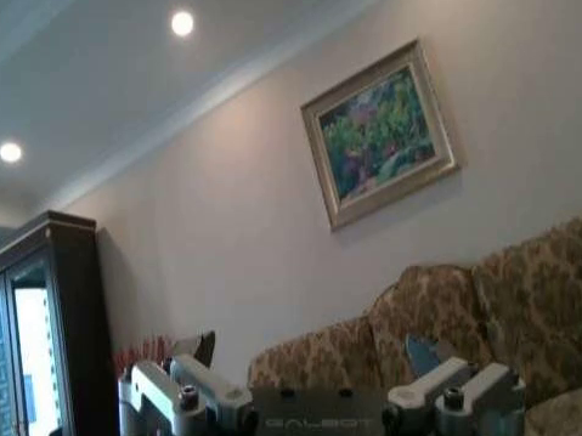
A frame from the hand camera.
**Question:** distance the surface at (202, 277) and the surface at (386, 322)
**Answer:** I get 1.32 m.

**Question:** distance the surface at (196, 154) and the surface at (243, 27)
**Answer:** I get 0.77 m.

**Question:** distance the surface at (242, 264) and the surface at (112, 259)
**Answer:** I get 1.15 m.

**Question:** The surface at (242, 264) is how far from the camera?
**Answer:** Looks like 2.64 m.

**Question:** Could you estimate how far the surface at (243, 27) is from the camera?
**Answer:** It's 2.59 m away.

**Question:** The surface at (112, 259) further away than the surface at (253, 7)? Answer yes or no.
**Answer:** Yes

